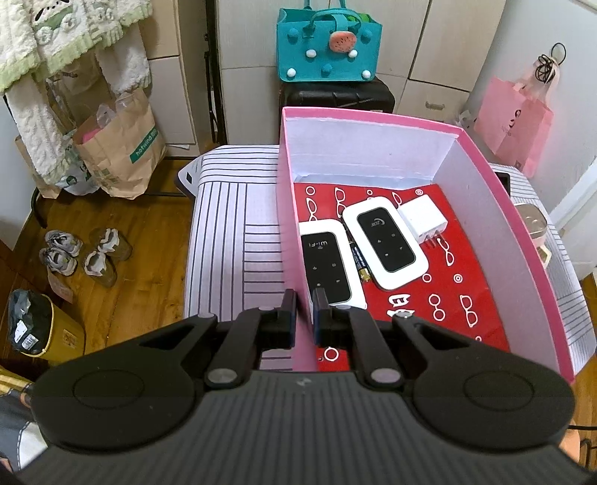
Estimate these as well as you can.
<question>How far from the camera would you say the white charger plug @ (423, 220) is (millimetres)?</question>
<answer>280 mm</answer>
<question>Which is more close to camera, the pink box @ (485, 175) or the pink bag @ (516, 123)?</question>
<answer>the pink box</answer>
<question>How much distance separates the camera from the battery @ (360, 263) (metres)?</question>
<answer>0.261 m</answer>
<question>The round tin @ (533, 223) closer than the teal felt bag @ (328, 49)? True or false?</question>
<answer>true</answer>
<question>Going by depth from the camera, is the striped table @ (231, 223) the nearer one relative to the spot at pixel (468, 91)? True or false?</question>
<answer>true</answer>
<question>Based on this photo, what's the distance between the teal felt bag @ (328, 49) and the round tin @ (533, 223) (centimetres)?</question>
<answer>68.5 cm</answer>
